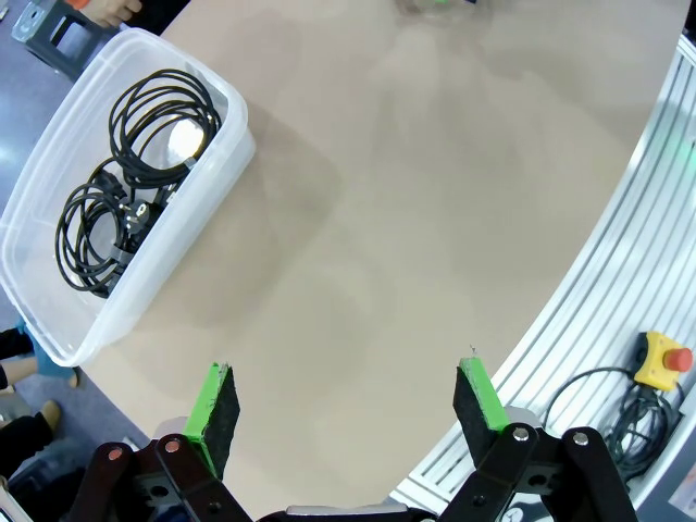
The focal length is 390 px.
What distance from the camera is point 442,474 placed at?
0.551m

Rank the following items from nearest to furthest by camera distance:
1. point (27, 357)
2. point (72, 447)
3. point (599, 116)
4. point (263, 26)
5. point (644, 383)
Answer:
point (599, 116), point (263, 26), point (644, 383), point (27, 357), point (72, 447)

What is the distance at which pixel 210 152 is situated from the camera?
1.034ft

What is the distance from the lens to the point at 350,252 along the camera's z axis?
0.414 meters

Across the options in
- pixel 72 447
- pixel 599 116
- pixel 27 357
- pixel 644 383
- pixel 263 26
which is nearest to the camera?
pixel 599 116

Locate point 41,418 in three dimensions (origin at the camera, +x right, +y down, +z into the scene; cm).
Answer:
(-144.1, 70.9, 136.6)

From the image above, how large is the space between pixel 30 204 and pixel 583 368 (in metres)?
0.801

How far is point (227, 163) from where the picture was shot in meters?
0.361

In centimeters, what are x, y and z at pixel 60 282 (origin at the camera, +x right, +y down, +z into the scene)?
(-37.6, 1.9, 42.2)

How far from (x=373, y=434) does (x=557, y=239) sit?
0.296m

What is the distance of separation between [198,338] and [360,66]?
0.365 metres

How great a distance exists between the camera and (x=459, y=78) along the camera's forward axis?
1.318 feet

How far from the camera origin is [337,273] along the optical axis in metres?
0.415

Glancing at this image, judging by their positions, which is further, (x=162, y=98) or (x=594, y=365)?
(x=594, y=365)

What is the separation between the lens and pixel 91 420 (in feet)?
4.622

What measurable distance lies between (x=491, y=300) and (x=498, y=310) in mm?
14

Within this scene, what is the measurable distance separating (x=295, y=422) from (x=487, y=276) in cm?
26.6

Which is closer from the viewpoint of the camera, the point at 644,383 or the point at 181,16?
the point at 181,16

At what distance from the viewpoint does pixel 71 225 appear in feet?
1.404

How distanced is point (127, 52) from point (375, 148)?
297 mm

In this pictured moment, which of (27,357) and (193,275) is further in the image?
(27,357)

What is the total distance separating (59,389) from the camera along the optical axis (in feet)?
4.683

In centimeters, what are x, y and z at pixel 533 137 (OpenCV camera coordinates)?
(21.0, -14.7, 39.4)
